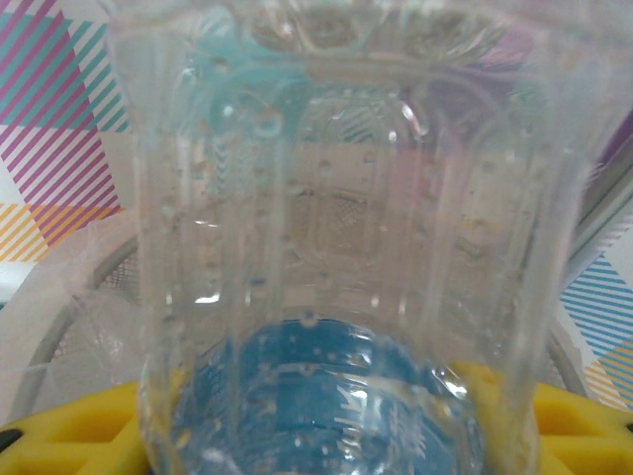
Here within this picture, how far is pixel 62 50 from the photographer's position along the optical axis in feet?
0.91

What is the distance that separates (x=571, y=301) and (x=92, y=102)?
0.57 metres

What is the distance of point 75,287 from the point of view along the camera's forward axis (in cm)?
18.9

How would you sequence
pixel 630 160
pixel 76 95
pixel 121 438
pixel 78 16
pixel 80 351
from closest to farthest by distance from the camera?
pixel 121 438 → pixel 80 351 → pixel 78 16 → pixel 76 95 → pixel 630 160

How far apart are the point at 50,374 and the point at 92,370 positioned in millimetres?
16

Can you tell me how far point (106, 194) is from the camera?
14.75 inches

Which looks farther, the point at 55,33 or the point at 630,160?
the point at 630,160

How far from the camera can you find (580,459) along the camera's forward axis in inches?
2.24

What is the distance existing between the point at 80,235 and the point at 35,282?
3.4 centimetres

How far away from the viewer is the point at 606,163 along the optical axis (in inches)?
16.09

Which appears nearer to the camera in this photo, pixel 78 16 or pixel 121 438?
pixel 121 438

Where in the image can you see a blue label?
(321, 398)

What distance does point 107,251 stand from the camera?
0.21 metres

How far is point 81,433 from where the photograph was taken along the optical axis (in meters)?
0.07

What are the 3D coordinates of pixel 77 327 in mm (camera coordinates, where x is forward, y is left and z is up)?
(179, 109, -41)

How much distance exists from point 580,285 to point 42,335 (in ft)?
1.80

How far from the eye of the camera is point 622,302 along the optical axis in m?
0.42

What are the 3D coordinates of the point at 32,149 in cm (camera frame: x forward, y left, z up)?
(33.3, 24.2, 7.7)
